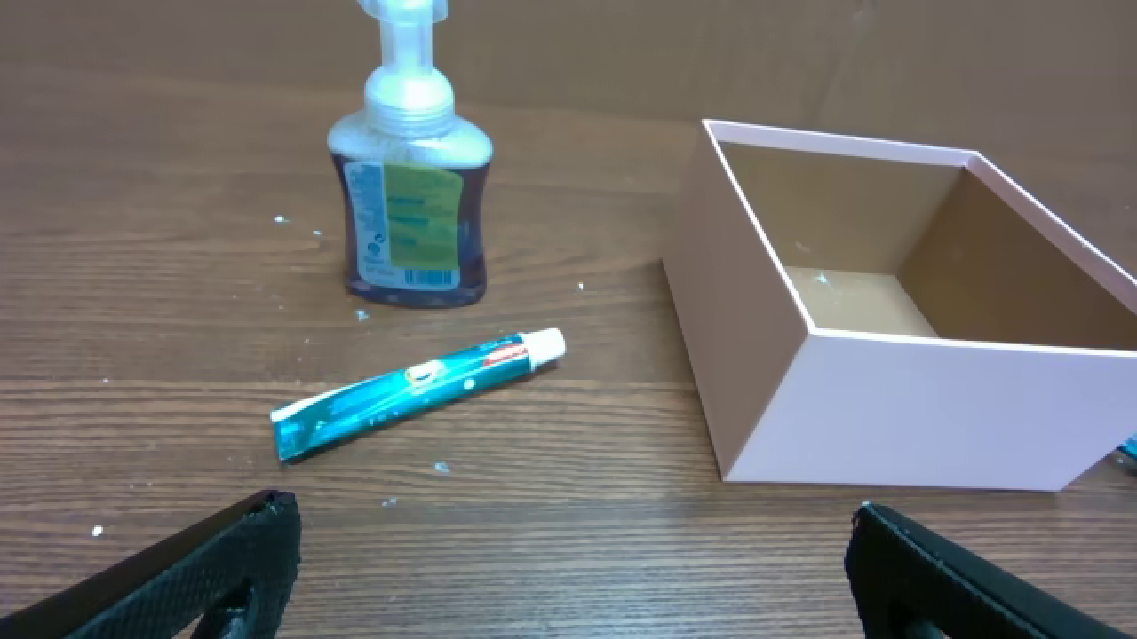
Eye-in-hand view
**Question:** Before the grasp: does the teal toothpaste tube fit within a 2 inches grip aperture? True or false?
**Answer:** True

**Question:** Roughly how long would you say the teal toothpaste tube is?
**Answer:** 5.7 inches

